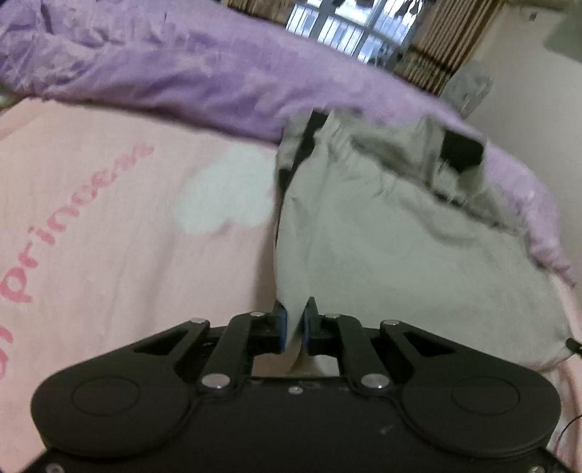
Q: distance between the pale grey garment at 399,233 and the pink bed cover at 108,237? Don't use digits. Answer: Ten inches
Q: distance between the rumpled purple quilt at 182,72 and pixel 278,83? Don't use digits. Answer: Five inches
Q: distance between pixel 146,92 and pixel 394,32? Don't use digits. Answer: One hundred thirty-four inches
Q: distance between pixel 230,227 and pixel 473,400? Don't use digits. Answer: Eight inches
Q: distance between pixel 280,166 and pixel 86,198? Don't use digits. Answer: Eight inches
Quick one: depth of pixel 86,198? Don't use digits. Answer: Seven inches
